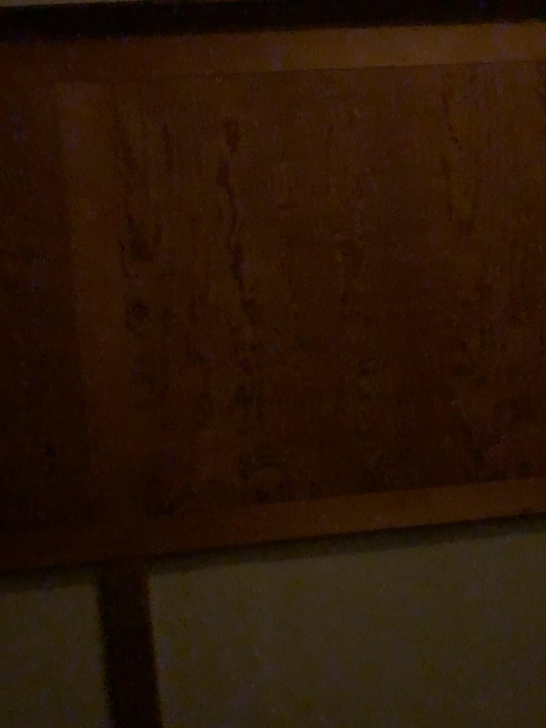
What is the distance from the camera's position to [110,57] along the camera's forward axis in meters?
1.52

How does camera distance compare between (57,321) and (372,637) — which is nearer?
(57,321)

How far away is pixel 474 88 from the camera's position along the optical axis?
5.32ft

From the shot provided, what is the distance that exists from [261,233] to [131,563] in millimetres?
907

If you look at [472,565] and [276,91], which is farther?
[472,565]

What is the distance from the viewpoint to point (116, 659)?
1.56m

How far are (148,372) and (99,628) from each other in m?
0.67

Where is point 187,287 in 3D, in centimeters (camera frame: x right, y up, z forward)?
(-21, 17, 155)

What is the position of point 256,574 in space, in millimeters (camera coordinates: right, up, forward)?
(-42, -579, 1620)

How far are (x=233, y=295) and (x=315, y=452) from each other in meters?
0.46

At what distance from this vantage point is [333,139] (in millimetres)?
1585

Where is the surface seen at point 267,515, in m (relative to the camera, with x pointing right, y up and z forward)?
(-0.01, -0.41, 1.59)

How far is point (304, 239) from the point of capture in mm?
1583

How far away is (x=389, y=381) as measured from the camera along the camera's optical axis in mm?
1618

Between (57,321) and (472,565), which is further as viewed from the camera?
(472,565)

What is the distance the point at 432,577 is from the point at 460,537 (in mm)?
134

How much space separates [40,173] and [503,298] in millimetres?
1240

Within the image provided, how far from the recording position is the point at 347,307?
1601mm

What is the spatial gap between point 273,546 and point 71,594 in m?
0.53

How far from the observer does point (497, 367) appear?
65.2 inches

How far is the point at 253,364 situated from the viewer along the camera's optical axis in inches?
62.1
